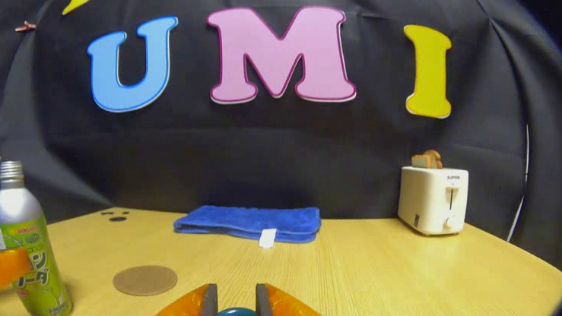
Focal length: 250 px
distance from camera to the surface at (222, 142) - 64 cm.
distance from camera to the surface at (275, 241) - 51 cm.
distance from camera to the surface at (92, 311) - 16 cm.
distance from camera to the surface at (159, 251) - 39 cm.
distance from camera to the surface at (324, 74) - 59 cm.
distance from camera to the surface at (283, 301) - 11 cm.
